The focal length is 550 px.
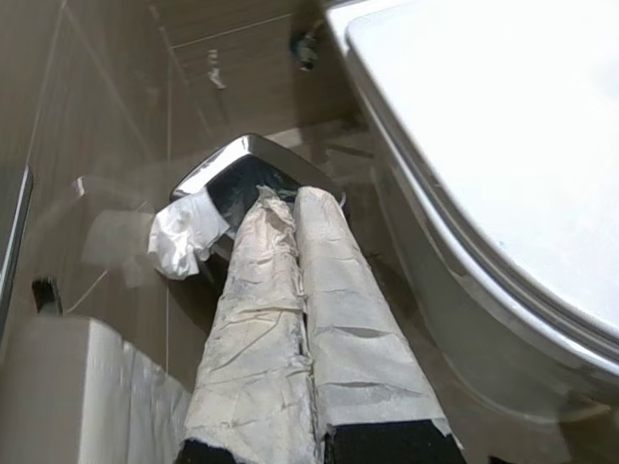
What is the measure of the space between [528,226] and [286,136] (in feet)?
2.77

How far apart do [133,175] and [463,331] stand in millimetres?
512

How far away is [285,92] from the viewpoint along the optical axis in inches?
46.24

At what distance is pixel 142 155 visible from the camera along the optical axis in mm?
728

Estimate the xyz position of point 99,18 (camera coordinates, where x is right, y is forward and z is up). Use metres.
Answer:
(-0.260, 0.655, 0.264)

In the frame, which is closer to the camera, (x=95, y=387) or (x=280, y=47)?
(x=95, y=387)

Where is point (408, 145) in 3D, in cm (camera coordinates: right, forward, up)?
(9.3, 55.0, 8.3)

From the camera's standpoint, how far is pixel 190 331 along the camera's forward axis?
0.76 m

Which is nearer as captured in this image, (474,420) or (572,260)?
(572,260)

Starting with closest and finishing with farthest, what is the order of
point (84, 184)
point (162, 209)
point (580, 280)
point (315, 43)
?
point (580, 280), point (84, 184), point (162, 209), point (315, 43)

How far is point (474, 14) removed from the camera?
0.62m

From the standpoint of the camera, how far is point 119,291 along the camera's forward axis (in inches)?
21.76

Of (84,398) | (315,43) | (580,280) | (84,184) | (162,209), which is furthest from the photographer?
(315,43)

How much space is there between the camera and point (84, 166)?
529 mm

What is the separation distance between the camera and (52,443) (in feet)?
0.81

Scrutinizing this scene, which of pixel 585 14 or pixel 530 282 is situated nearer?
pixel 530 282

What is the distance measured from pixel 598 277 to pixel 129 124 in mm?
547

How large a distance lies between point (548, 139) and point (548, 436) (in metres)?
0.47

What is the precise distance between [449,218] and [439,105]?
119 millimetres

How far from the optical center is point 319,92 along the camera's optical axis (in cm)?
118.4

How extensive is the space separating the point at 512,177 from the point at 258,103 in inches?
31.09

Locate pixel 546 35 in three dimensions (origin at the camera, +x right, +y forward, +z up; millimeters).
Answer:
(231, 581, 195)

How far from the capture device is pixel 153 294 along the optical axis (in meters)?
0.65
